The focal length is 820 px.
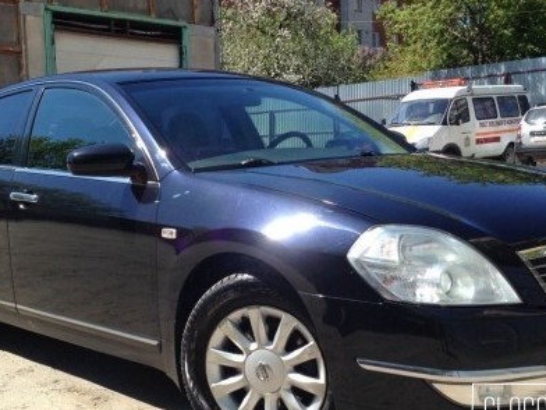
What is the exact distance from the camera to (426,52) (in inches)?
1248

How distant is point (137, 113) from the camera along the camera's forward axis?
146 inches

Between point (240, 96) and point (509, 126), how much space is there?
1618 cm

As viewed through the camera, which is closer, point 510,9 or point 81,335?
point 81,335

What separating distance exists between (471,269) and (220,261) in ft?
3.26

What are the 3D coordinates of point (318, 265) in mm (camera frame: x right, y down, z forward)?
(155, 208, 2808)

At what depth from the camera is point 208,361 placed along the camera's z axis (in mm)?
3166

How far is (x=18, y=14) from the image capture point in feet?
60.7

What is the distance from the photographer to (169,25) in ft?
69.2

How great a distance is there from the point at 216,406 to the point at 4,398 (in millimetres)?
1346

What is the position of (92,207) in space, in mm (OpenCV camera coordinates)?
(-806, 9, 3656)

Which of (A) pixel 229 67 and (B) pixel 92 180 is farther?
(A) pixel 229 67

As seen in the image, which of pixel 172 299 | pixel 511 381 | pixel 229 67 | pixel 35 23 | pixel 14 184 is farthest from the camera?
pixel 229 67

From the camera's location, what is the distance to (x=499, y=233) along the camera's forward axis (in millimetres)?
2771

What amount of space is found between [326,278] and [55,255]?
1.61 m

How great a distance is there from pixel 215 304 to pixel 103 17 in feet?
58.5

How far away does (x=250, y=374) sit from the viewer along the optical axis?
10.0 feet

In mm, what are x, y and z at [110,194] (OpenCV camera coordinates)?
(-714, -46, 3602)

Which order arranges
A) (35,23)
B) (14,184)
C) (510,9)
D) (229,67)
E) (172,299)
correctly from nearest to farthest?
(172,299) → (14,184) → (35,23) → (510,9) → (229,67)

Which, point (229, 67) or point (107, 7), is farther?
point (229, 67)

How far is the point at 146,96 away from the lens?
3.85 meters

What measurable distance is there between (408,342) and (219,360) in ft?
2.72

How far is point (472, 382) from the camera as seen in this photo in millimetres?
2577
